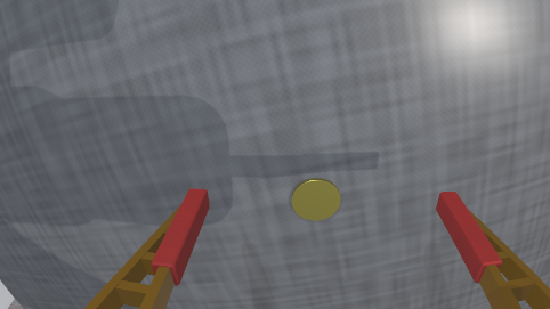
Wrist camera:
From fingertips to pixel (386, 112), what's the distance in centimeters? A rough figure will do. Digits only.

5

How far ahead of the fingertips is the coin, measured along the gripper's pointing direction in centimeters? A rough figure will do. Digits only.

3

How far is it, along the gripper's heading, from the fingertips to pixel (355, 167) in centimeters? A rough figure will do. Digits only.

3

